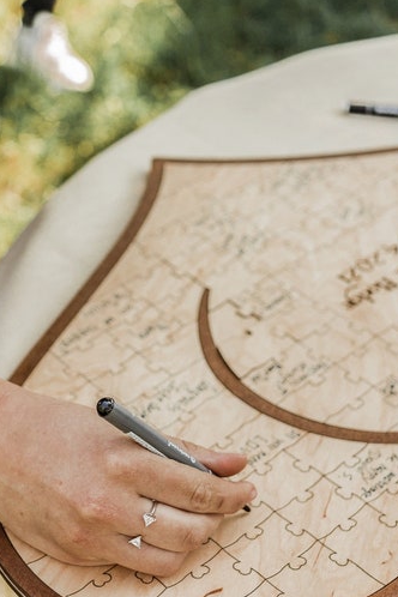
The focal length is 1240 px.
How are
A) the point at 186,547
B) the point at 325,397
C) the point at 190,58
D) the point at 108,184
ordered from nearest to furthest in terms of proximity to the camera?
the point at 186,547
the point at 325,397
the point at 108,184
the point at 190,58

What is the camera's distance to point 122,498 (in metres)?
0.96

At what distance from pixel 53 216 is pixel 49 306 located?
17 centimetres

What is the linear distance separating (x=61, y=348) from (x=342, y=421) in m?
0.28

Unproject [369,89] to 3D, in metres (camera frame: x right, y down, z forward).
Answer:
(0.23, -0.29, 1.69)

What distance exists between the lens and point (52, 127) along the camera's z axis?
3167mm

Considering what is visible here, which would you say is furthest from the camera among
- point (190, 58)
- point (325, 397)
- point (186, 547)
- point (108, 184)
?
point (190, 58)

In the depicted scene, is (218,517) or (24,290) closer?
(218,517)

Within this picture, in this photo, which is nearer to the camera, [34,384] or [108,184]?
[34,384]

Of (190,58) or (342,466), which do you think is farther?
(190,58)

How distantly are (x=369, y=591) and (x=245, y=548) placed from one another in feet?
0.34

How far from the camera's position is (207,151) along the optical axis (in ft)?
5.11

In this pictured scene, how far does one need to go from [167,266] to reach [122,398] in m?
0.22

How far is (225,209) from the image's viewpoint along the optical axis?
1418 mm

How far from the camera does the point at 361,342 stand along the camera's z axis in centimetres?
123

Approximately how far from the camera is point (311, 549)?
3.33 feet

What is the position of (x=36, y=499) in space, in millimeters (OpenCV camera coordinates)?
(-127, 156, 970)

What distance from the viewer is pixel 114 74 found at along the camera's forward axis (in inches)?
132

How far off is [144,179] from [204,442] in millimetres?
473

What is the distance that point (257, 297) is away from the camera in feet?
4.22

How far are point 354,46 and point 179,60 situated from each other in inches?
67.0

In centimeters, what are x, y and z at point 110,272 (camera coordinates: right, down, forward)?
(-9, -3, 132)

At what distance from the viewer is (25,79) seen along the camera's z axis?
327cm
